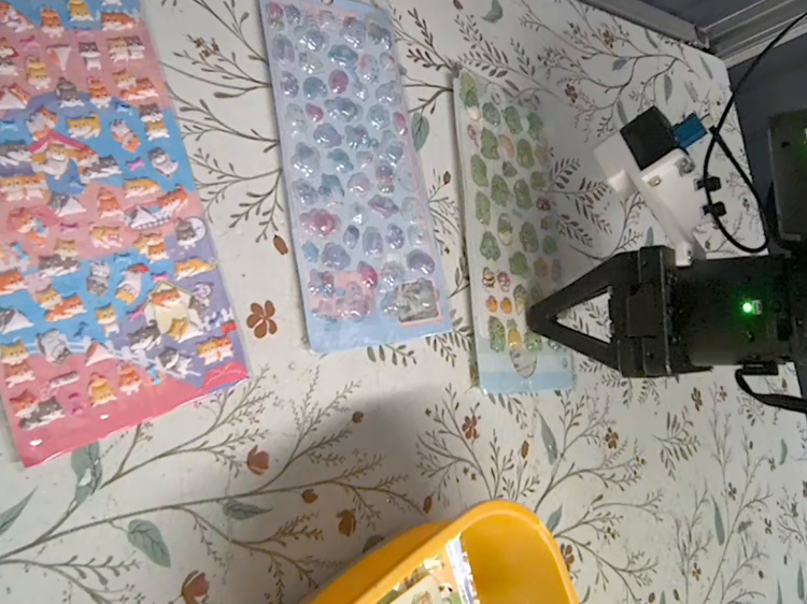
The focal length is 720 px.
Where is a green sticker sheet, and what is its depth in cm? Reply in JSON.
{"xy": [507, 166], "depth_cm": 49.3}
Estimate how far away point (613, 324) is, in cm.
40.0
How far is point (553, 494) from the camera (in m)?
0.451
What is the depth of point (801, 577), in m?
0.644
